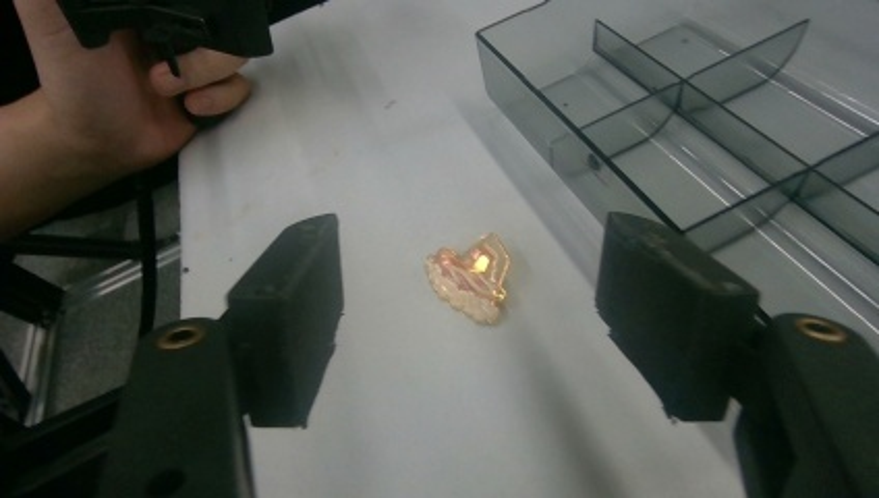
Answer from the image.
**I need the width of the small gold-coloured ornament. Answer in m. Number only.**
0.029

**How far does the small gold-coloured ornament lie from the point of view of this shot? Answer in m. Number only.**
0.173

